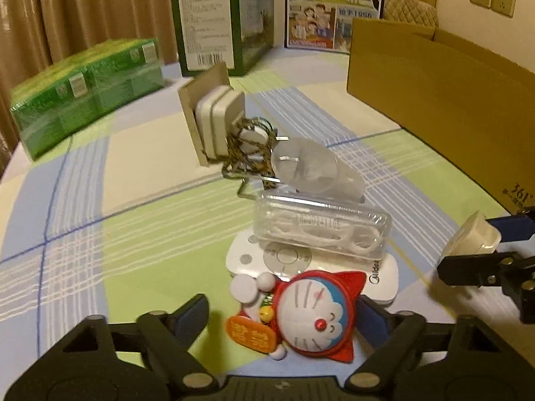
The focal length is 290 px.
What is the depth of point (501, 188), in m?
0.236
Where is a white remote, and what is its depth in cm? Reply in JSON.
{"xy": [251, 256], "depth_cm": 18.7}
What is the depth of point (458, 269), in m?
0.140
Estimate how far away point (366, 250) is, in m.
0.169
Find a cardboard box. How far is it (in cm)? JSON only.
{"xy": [485, 112], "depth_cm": 21.7}
